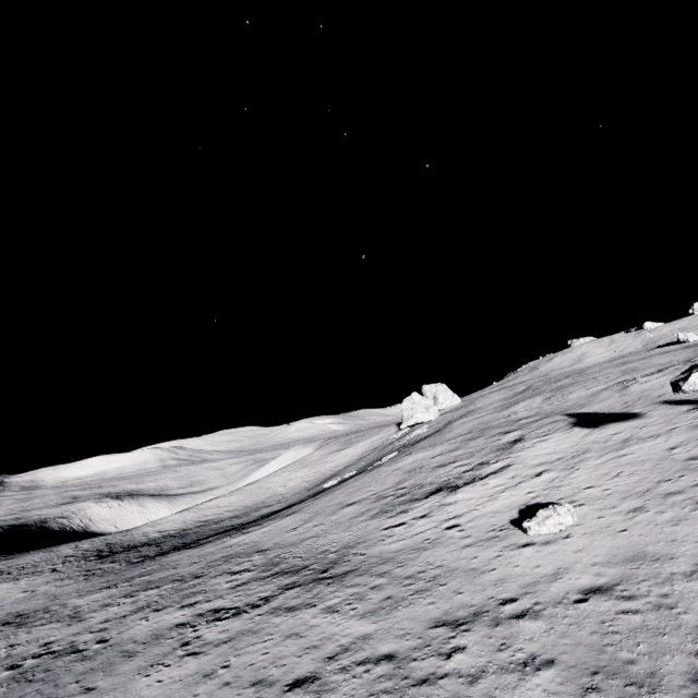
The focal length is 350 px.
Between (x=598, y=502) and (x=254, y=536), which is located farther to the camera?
(x=254, y=536)

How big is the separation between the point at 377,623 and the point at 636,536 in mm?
8601

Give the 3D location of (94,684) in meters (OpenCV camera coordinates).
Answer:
(-9.30, 12.25, 12.75)

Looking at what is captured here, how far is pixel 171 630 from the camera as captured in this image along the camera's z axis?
49.7 ft

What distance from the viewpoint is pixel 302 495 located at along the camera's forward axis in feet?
160

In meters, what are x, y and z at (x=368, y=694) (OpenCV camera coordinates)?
(0.47, 8.43, 8.52)

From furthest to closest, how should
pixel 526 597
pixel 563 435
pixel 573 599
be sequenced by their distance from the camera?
pixel 563 435, pixel 526 597, pixel 573 599

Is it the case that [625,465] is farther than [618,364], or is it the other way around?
[618,364]

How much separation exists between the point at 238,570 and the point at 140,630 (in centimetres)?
525

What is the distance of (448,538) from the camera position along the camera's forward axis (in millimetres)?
15125

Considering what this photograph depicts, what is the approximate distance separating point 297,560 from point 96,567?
3158cm

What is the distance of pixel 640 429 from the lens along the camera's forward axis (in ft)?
62.1

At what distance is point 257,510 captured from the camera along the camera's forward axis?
50688mm

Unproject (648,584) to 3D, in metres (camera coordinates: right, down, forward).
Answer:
(7.73, 6.07, 9.02)

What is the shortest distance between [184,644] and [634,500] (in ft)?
59.1

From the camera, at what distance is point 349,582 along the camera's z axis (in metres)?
14.3

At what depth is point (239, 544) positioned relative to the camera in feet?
88.2

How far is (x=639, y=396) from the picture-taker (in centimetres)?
2491

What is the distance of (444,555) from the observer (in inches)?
546

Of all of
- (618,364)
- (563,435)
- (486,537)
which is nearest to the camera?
(486,537)

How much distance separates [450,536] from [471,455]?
37.4ft

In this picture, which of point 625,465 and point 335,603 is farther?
point 625,465

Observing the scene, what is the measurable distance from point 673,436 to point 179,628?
24.2 meters
